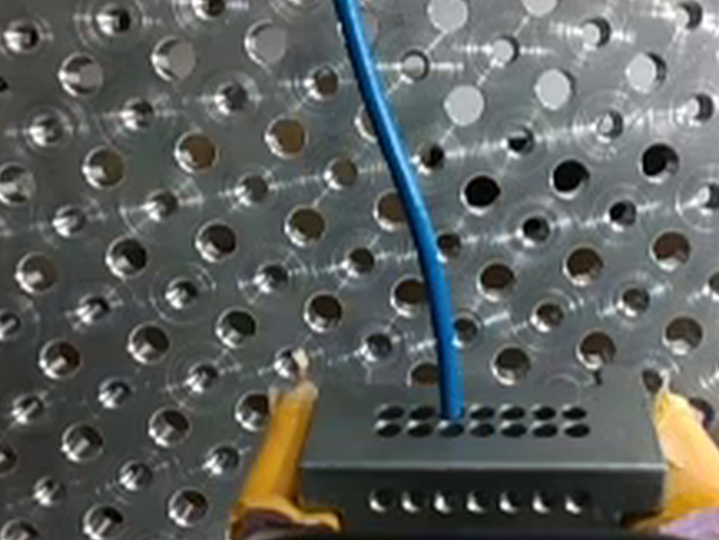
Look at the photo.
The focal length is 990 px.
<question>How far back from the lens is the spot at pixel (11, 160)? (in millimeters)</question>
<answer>Roughly 227 mm from the viewpoint.</answer>
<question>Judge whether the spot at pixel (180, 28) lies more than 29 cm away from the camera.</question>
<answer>nope</answer>
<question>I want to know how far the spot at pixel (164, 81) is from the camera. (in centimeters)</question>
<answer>Looks like 22.1 cm.</answer>
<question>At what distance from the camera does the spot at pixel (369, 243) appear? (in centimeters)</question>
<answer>Around 22.4 cm.</answer>
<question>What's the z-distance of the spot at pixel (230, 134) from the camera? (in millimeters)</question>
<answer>Looks like 222 mm.</answer>
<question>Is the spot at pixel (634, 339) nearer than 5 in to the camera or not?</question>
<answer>nope</answer>
